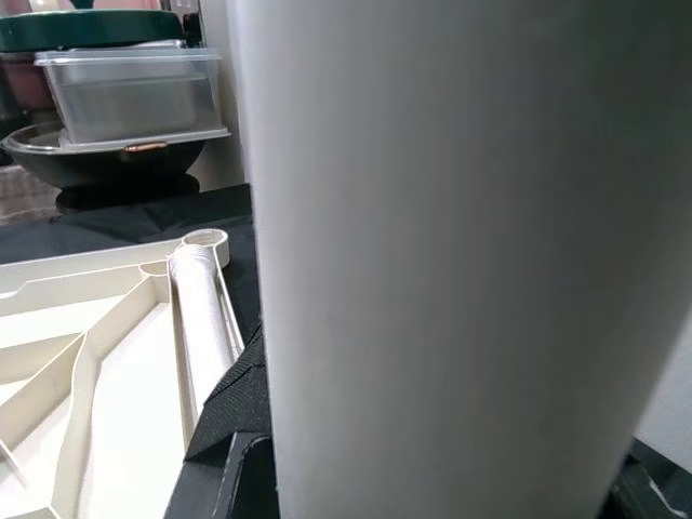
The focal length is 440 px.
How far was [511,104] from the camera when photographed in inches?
1.47

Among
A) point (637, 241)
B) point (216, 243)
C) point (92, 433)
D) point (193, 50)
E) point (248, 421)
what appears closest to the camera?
point (637, 241)

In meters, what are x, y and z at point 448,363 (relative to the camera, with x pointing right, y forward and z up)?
(0.011, 0.048, -0.012)

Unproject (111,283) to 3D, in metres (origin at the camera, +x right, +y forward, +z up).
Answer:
(-0.260, 0.477, -0.030)

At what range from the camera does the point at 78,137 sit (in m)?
0.72

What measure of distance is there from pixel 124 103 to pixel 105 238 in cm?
25.2

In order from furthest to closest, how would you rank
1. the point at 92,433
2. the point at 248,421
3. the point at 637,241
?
the point at 92,433
the point at 248,421
the point at 637,241

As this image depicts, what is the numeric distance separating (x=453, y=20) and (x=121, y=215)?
0.75 meters

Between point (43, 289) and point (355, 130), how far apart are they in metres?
0.52

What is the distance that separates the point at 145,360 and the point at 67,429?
89mm

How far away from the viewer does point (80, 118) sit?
2.320ft

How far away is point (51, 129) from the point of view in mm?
766

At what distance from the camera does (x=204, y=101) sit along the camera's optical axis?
76.6cm

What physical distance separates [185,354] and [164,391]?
38 mm

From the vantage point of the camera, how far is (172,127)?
760 millimetres

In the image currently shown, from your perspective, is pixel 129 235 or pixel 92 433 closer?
pixel 92 433

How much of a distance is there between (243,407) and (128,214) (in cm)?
71.7

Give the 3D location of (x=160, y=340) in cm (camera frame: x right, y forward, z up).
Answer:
(-17.2, 39.8, -7.7)

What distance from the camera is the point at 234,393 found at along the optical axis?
0.07 meters

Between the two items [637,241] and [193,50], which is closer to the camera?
[637,241]

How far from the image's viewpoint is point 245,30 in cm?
4.1

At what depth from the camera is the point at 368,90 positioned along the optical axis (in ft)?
0.12

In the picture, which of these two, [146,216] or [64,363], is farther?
[146,216]
